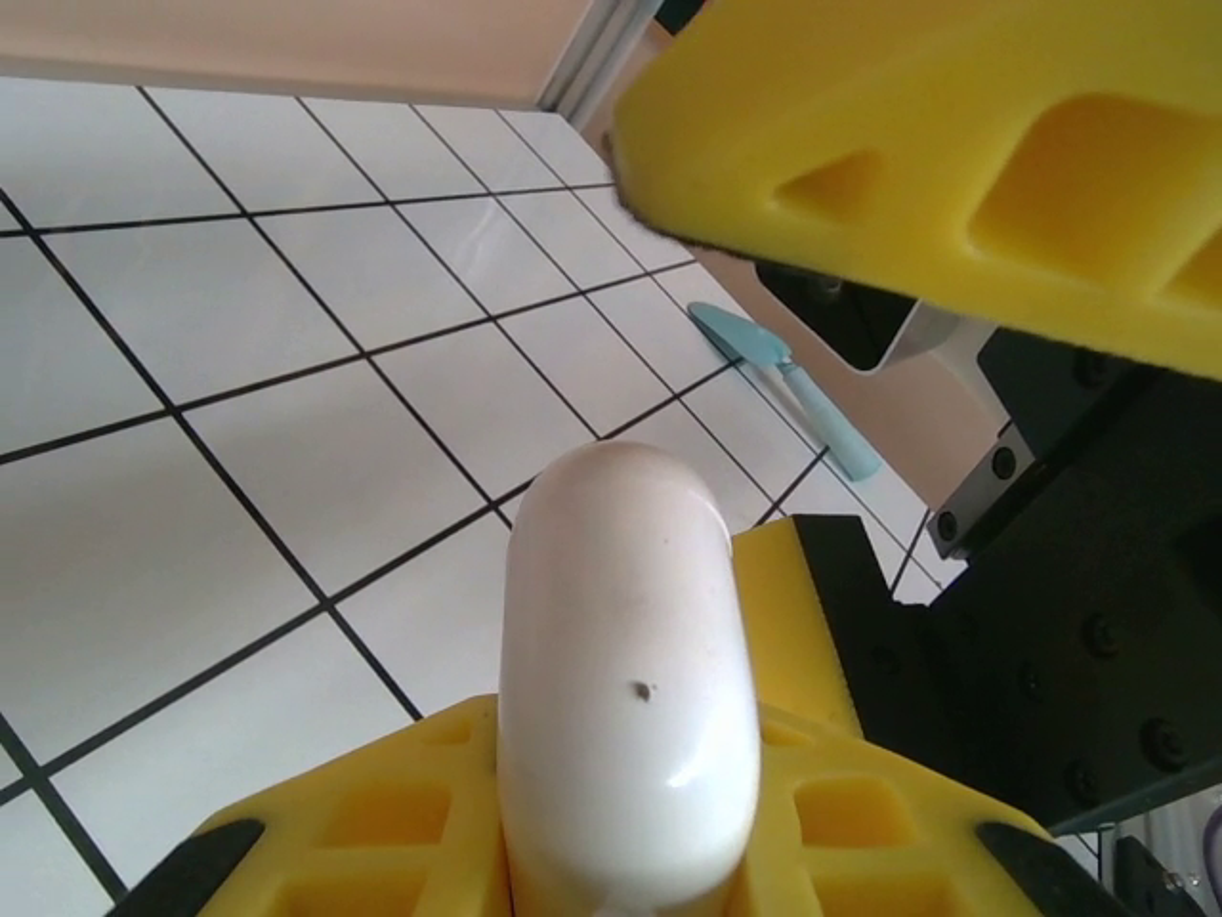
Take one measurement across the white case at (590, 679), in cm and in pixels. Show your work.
Real size ≈ 2.1 cm
Edges: (501, 679), (753, 679)
Size in pixels = 753 − 501 = 252 px
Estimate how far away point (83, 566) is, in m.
0.245
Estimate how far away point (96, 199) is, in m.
0.339
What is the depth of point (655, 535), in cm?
6.3
